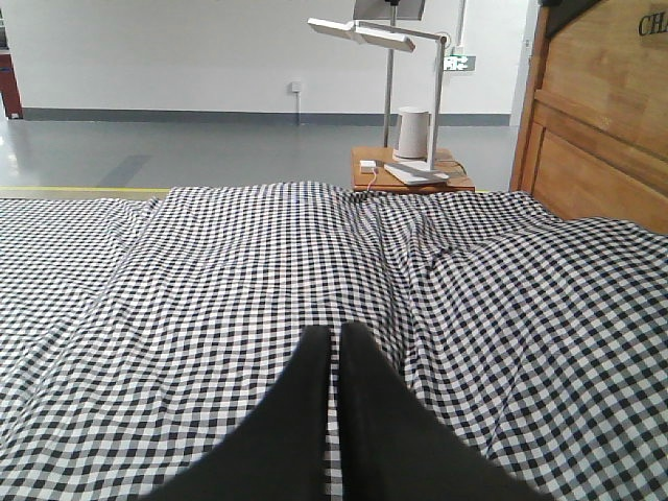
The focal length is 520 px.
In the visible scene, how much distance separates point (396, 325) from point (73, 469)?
49.5cm

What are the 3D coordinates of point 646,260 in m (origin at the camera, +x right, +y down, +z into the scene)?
(0.433, 0.036, 0.725)

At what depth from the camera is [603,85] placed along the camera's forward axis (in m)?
1.071

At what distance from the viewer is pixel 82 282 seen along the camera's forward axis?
41.76 inches

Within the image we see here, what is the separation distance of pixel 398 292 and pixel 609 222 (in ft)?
1.219

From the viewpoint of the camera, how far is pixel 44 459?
55.7cm

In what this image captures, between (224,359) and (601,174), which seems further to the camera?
(601,174)

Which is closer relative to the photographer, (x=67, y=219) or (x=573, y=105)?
(x=573, y=105)

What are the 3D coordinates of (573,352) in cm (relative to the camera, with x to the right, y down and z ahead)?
(30.5, 15.1, 66.6)

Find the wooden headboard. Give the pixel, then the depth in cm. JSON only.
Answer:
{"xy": [600, 116], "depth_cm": 108.2}

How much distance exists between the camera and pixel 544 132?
1.381 m

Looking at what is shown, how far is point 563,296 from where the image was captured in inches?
29.25

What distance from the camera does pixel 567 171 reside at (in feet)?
4.083

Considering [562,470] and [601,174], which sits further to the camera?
[601,174]

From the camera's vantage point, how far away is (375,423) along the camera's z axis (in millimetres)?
76

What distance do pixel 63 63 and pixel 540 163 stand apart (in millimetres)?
4298

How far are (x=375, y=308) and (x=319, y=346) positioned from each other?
76.1cm

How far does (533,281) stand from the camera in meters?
0.801
